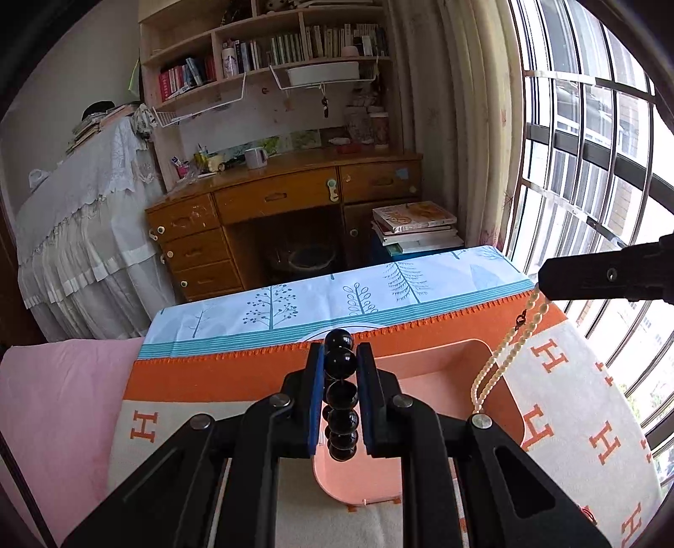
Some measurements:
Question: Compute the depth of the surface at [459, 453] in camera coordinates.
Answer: 5.9 cm

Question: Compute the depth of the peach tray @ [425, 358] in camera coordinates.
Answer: 24.1 cm

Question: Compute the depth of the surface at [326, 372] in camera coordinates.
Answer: 11.1 cm

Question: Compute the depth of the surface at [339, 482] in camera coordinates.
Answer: 17.9 cm

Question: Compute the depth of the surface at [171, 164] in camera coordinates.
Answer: 105.1 cm

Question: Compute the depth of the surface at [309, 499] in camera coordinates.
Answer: 17.1 cm

